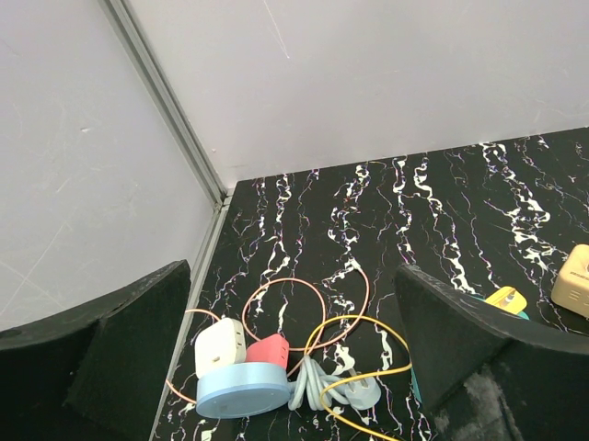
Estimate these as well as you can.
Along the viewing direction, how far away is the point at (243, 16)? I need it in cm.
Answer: 55.3
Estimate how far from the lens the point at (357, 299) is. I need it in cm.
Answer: 50.2
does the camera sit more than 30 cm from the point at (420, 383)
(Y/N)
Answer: N.
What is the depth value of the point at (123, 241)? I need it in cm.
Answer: 52.8
